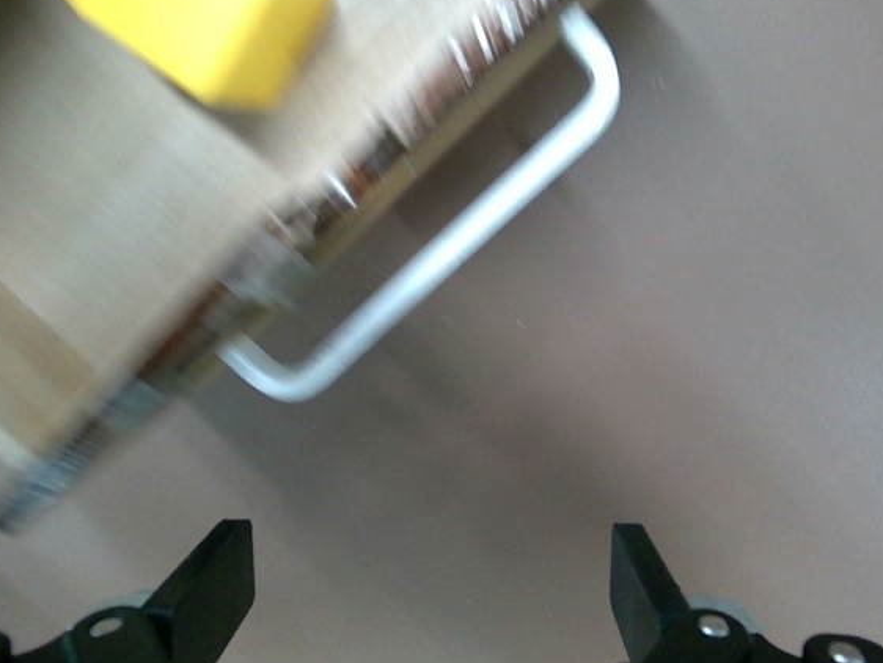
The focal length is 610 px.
### Horizontally in the image, which side of the handle located at x=297, y=382 is the gripper on?
Right

### hand left of the yellow cube located at x=212, y=3? Return a boolean.
False

### To land on the yellow cube located at x=212, y=3, should the handle located at x=297, y=382 move up or down on screen?
Up

